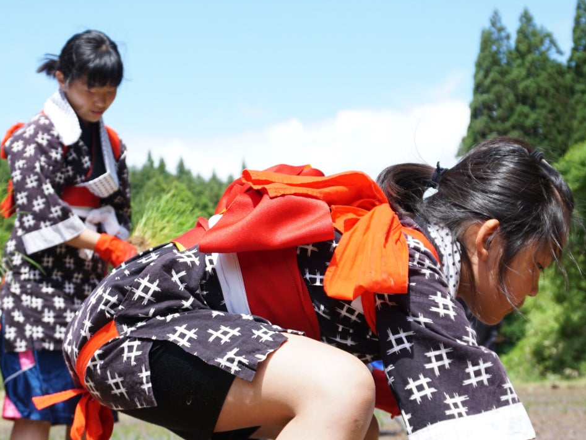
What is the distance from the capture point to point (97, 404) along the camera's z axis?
2.22 m

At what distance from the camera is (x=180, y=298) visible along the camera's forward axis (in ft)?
6.78

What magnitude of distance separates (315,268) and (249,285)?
0.15m

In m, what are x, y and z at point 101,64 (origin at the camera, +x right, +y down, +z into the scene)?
(-0.77, -0.62, 3.78)

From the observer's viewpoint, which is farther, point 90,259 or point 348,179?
point 90,259

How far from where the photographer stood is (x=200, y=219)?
87.8 inches

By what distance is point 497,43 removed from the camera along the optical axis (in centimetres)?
4028

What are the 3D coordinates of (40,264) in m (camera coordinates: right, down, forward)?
(-0.99, 0.17, 3.70)

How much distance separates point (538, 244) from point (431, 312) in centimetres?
35

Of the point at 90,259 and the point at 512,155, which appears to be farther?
the point at 90,259

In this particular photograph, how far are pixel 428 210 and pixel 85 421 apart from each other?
93cm

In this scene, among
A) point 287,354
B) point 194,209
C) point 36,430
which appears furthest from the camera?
point 194,209

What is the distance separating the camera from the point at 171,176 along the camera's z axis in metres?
4.61

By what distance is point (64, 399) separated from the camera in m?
2.29

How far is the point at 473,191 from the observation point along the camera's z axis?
211cm

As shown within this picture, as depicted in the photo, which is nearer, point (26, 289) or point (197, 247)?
point (197, 247)

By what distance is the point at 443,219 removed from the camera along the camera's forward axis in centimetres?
214

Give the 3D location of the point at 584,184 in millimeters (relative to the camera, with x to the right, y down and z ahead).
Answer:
(6993, -837, 23240)

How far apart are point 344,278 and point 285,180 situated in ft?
1.02

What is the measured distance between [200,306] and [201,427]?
26 cm

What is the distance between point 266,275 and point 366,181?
0.30m

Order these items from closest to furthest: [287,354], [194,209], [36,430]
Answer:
[287,354]
[36,430]
[194,209]

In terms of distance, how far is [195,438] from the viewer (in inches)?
85.6
